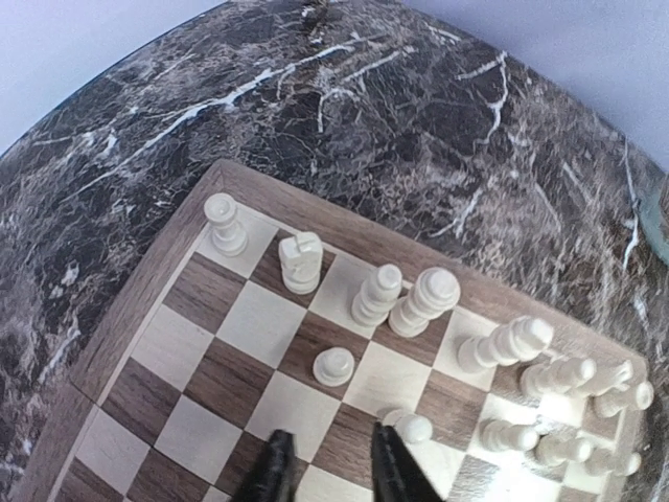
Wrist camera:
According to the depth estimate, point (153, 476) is 12 cm from the camera.
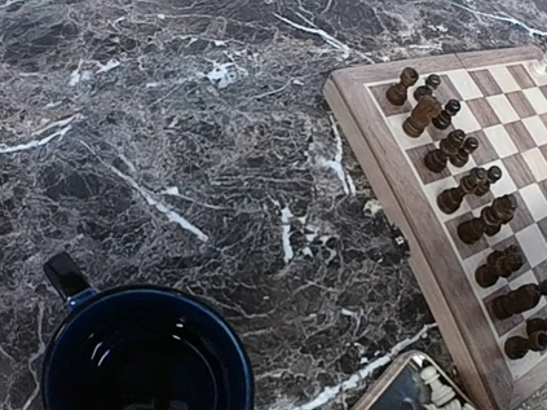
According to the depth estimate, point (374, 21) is 42 cm from the camera.
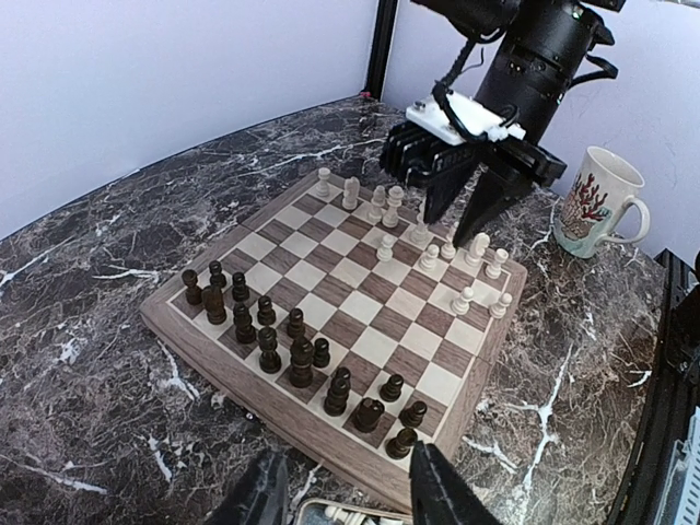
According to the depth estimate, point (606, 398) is 31 cm from the camera.
